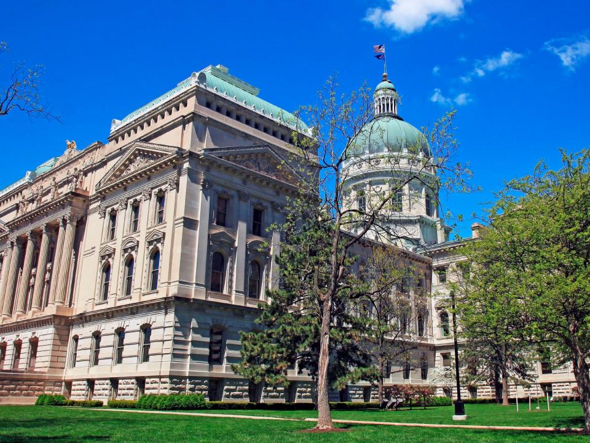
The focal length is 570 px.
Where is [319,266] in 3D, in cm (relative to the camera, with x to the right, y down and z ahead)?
(166, 297, 3781)

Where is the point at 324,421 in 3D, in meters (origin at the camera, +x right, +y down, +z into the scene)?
(1.11, 7.56, 21.53)

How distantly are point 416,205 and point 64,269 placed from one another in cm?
4821

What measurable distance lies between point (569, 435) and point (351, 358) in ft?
65.3

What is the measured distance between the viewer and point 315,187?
26.8 metres

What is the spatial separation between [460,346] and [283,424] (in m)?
39.9

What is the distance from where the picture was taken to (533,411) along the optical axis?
34.0 metres

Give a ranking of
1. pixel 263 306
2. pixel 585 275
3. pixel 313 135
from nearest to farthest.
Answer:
pixel 585 275 < pixel 313 135 < pixel 263 306

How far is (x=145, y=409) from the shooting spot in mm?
33844

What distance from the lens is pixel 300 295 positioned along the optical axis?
37438 mm

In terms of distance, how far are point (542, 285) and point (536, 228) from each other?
237 centimetres

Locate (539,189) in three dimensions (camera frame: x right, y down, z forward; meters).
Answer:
(10.72, -1.39, 24.88)

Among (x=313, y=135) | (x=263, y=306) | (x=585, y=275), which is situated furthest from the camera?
(x=263, y=306)

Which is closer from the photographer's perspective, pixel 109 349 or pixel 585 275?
pixel 585 275

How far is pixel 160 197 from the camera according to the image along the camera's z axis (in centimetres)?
4347

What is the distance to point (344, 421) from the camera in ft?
84.8

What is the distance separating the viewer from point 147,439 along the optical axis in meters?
16.3

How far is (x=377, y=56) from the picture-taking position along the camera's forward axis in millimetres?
76875

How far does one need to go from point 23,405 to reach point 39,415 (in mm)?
13779

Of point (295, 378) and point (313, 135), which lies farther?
point (295, 378)

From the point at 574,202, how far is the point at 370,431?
1215 centimetres

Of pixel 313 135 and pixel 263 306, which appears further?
pixel 263 306

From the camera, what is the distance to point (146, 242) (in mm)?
42375
